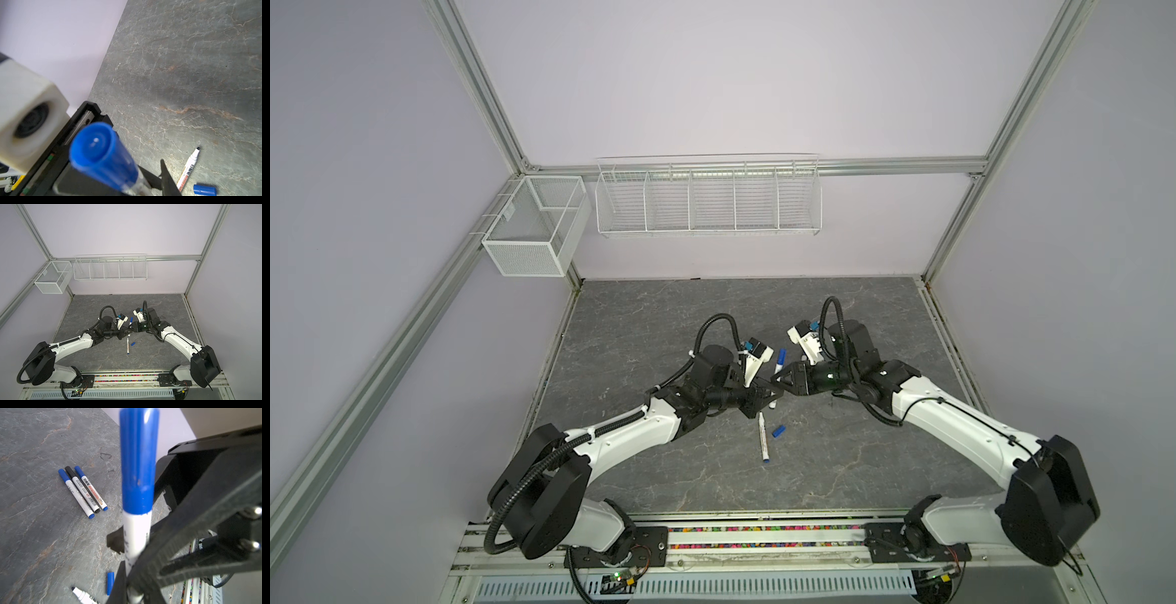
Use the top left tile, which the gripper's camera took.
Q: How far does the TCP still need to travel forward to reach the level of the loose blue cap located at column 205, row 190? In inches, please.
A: 2.4
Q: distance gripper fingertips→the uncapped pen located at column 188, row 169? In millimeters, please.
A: 170
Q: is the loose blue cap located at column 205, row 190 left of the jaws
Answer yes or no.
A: No.
